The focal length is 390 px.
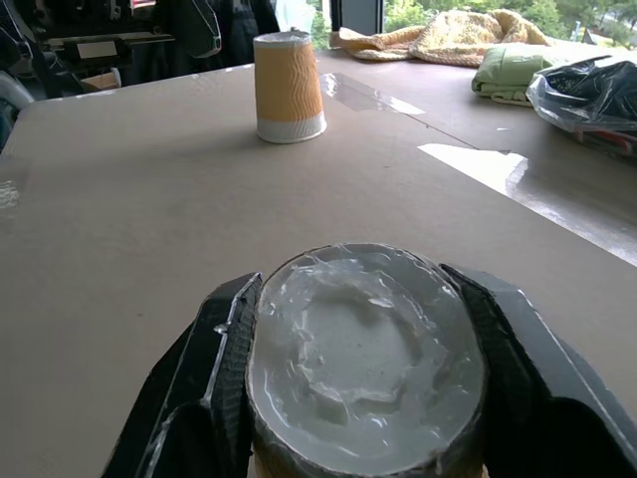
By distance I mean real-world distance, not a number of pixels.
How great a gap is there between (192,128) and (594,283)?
1.243 ft

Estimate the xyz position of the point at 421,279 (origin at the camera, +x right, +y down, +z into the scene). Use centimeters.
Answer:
(2.5, 0.9, 9.0)

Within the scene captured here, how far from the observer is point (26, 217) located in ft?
0.979

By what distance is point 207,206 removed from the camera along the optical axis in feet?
0.952

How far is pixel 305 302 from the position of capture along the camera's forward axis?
3.53 inches

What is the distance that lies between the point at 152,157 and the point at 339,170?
17.9 centimetres

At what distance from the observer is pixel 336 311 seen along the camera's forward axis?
8.8 cm

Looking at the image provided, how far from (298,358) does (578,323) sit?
0.163 metres

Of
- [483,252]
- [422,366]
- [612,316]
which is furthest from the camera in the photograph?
[483,252]

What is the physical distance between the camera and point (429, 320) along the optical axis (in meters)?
0.083

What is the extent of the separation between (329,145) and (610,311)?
248 millimetres

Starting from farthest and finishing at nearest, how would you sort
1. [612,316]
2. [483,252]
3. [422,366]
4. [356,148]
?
[356,148], [483,252], [612,316], [422,366]

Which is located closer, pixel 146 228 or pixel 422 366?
pixel 422 366

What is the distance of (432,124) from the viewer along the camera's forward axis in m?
0.385

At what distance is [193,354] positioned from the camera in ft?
0.217

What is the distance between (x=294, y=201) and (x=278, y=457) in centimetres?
23.0

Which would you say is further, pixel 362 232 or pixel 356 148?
pixel 356 148

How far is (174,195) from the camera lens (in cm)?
30.8

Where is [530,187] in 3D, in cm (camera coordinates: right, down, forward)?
(15.6, -3.7, 28.1)

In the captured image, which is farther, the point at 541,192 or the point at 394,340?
the point at 541,192

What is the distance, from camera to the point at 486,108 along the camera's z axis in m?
0.410

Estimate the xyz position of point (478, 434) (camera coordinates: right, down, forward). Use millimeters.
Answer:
(28, 34, 67)

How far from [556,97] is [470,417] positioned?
0.306m
